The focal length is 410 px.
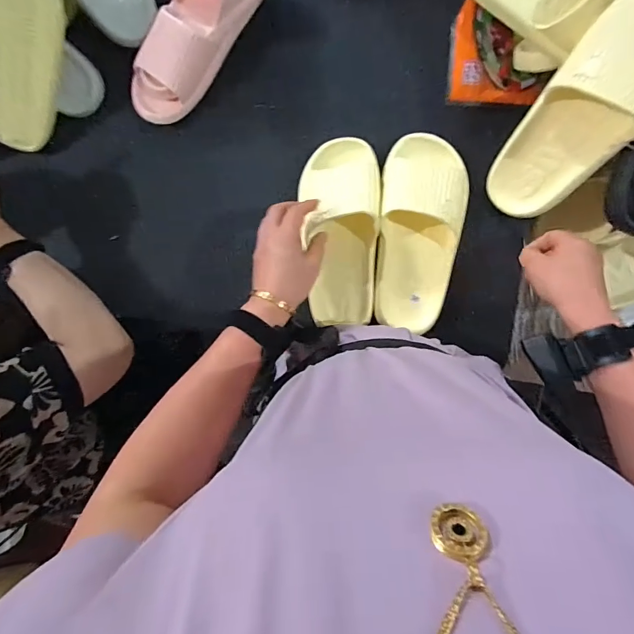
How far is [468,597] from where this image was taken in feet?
0.56

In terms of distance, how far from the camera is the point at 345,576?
174 mm

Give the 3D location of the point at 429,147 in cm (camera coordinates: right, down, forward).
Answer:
(14.5, -22.1, 52.5)

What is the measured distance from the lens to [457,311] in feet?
1.74

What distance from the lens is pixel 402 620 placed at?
0.17 meters

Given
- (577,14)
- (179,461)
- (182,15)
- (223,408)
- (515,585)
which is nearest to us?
(515,585)

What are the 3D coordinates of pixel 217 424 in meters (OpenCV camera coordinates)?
(-0.088, 0.093, 0.366)

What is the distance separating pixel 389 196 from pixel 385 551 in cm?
40.5

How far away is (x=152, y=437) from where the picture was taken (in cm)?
34.5

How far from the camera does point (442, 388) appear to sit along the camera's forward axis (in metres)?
0.30

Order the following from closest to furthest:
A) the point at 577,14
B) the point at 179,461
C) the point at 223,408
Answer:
the point at 179,461 < the point at 223,408 < the point at 577,14

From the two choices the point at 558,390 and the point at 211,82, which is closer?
the point at 558,390

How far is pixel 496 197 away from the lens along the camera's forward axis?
51.2 centimetres

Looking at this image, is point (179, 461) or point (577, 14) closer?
point (179, 461)

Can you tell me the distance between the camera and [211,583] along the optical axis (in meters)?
0.18

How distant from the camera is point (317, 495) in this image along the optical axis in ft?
0.67

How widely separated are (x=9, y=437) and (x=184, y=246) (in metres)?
0.31

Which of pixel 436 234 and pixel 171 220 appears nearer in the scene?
pixel 436 234

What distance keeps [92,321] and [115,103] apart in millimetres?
326

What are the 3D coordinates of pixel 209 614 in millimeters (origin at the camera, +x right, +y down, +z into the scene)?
(-43, 117, 170)

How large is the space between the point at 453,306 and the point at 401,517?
0.37m

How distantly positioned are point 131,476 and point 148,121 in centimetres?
46.5

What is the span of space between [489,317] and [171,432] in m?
0.40
